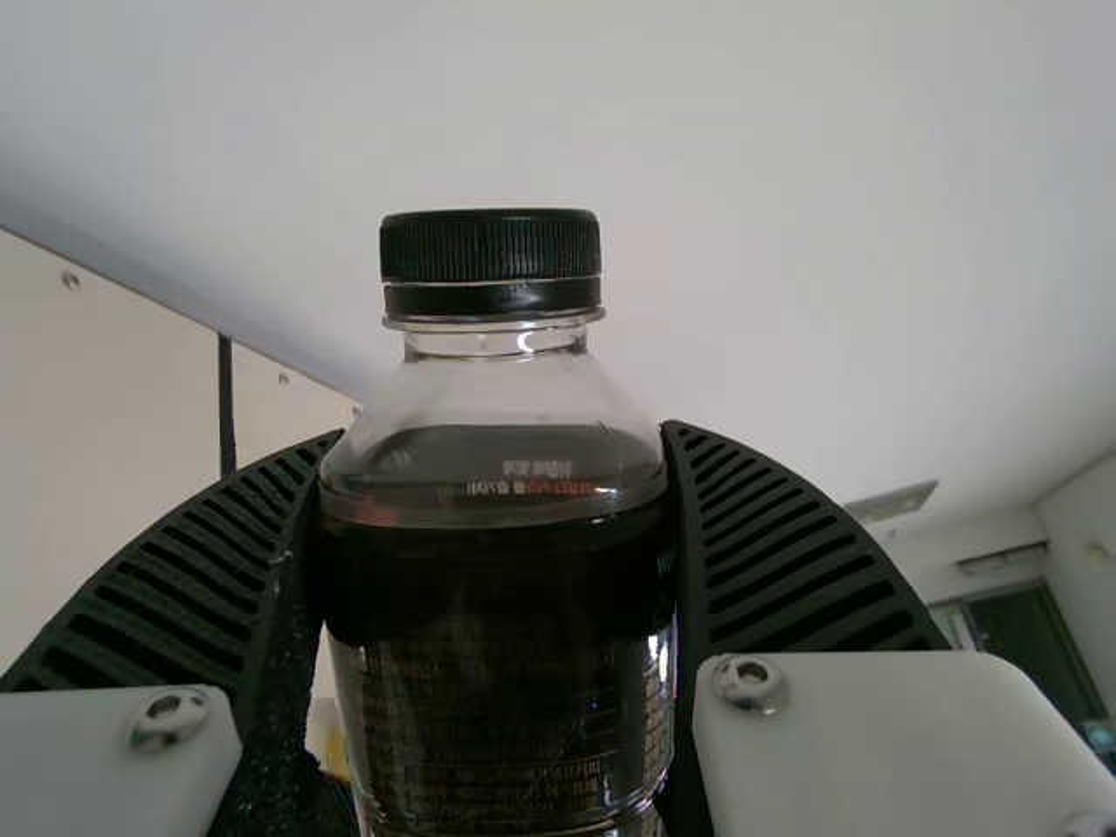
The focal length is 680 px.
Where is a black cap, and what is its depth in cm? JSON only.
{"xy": [450, 262], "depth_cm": 10.1}
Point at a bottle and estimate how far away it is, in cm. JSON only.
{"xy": [494, 557], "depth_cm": 9.1}
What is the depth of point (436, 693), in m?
0.096
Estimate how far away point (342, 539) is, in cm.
9.8
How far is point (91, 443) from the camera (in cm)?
52.4
